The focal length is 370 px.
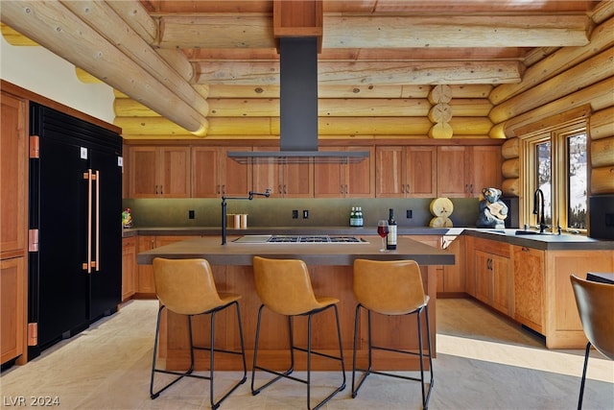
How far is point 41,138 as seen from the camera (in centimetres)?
339

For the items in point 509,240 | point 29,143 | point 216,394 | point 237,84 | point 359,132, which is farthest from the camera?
point 359,132

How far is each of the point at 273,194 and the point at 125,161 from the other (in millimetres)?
2321

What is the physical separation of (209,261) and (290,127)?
60.0 inches

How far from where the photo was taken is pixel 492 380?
2918mm

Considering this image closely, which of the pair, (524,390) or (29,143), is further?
(29,143)

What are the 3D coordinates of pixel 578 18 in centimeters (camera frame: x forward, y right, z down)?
(365, 264, -181)

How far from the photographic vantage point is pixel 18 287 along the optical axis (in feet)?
10.4

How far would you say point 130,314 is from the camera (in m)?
4.72

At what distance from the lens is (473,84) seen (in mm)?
5754

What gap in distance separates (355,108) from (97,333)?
4.58 meters

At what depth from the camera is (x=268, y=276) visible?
8.47ft

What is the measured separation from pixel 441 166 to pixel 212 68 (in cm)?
361

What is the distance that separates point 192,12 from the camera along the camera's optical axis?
363 cm

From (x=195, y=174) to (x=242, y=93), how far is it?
1.44 metres

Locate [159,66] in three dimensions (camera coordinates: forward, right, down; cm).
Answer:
(396, -156, -146)

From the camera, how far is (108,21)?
9.80 ft

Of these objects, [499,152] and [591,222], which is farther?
[499,152]

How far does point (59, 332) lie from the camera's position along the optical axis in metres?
3.59

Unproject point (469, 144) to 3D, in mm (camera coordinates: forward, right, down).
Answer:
(5691, 2471, -918)

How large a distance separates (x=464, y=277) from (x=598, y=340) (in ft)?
11.4

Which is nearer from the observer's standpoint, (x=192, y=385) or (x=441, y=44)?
(x=192, y=385)

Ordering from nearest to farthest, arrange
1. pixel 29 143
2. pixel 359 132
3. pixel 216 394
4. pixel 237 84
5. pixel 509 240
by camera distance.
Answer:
pixel 216 394 < pixel 29 143 < pixel 509 240 < pixel 237 84 < pixel 359 132
